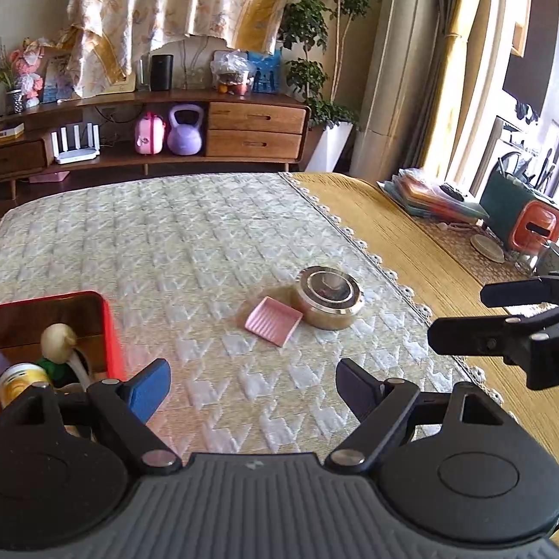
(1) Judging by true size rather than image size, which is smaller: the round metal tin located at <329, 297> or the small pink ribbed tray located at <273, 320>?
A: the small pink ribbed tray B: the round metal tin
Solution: A
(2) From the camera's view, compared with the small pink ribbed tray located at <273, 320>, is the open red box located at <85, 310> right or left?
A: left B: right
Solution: A
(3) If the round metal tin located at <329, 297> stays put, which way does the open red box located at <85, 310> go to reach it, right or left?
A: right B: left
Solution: A
